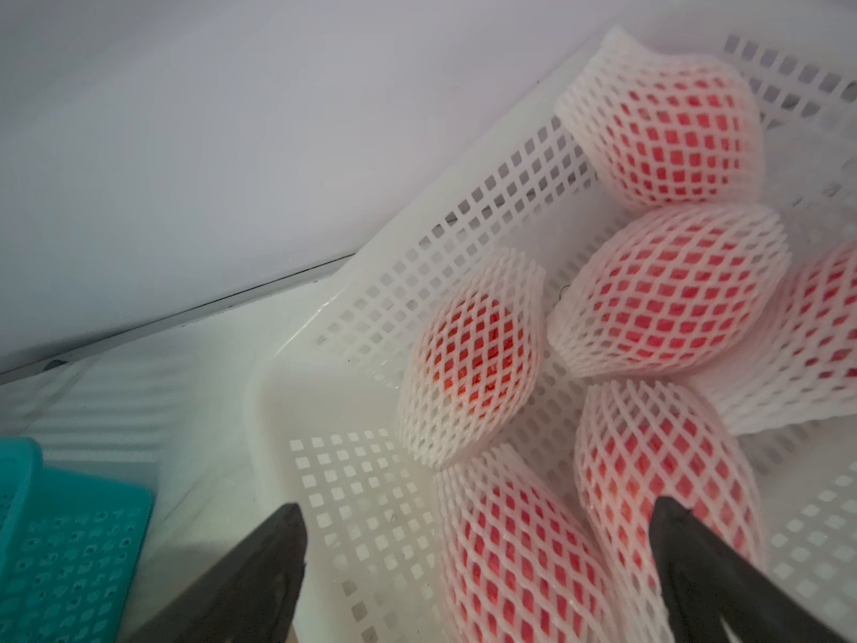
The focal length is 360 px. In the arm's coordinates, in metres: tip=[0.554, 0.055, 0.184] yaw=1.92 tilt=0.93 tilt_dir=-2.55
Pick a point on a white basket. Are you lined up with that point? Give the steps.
White basket: pixel (841, 543)
Where the gripper would land, going straight down: (531, 508)
Error right in the picture ≈ 0.136 m
Error up in the picture ≈ -0.012 m
Picture right, in the arm's axes = (cos(yaw), sin(yaw)) = (cos(1.92), sin(1.92)) = (-0.342, 0.940)
Picture up, in the arm's axes = (-sin(yaw), cos(yaw)) = (-0.940, -0.342)
Move = error right * picture right + error up * picture up = 0.136 * (-0.342, 0.940) + (-0.012) * (-0.940, -0.342) = (-0.035, 0.132) m
New position = tip + move = (0.554, 0.055) + (-0.035, 0.132) = (0.519, 0.187) m
Length of the move = sqrt((-0.035)^2 + 0.132^2) = 0.137 m
Lined up (within 0.02 m)? 0.137 >= 0.02, so no
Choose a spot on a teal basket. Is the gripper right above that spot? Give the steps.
Teal basket: pixel (56, 528)
Where the gripper would land, going straight down: (531, 508)
Error right in the picture ≈ -0.333 m
Error up in the picture ≈ -0.019 m
Picture right, in the arm's axes = (cos(yaw), sin(yaw)) = (cos(1.92), sin(1.92)) = (-0.342, 0.940)
Picture up, in the arm's axes = (-sin(yaw), cos(yaw)) = (-0.940, -0.342)
Move = error right * picture right + error up * picture up = -0.333 * (-0.342, 0.940) + (-0.019) * (-0.940, -0.342) = (0.132, -0.307) m
New position = tip + move = (0.554, 0.055) + (0.132, -0.307) = (0.686, -0.252) m
Length of the move = sqrt(0.132^2 + (-0.307)^2) = 0.334 m
Lined up (within 0.02 m)? 0.334 >= 0.02, so no
